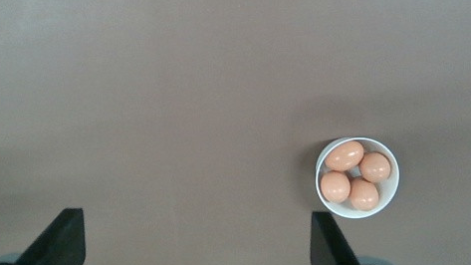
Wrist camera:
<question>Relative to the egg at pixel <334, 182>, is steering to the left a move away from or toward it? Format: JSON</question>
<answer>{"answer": "away from"}</answer>
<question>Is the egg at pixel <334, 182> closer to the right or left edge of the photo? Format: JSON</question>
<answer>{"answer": "right"}</answer>
